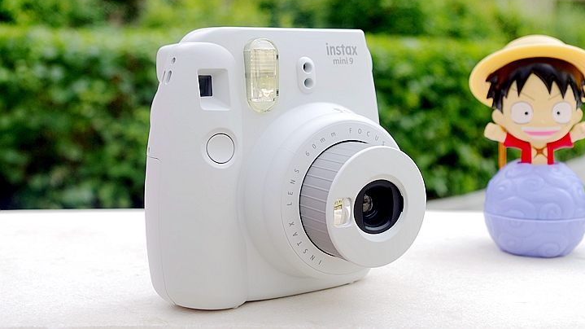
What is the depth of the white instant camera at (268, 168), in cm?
32.6
